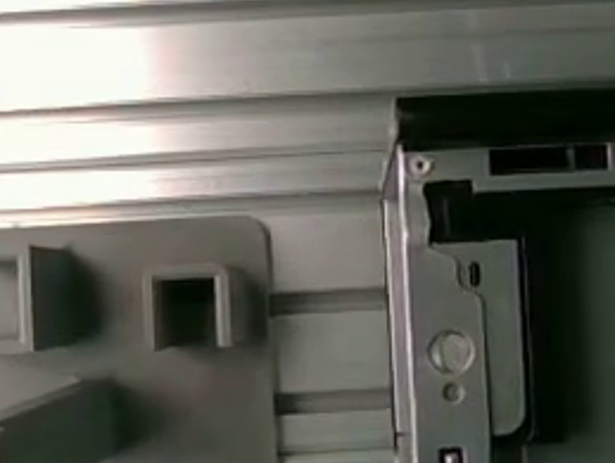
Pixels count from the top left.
The depth at pixel (248, 124) is 15 inches.
Pixel (243, 290) lies at roughly 14 inches from the camera.
The picture puts pixel (454, 81) at a depth of 15 inches.
